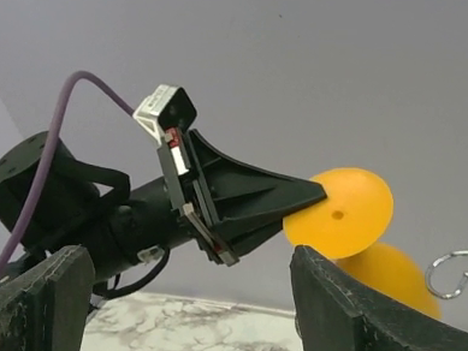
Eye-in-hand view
<question>Please say if the orange foot disc at (343,224) is on the left or right of the tool.</question>
<answer>Right</answer>
<question>Advance the TCP 6cm along its approach direction: would it remain short of the orange foot disc at (343,224)?</question>
<answer>Yes</answer>
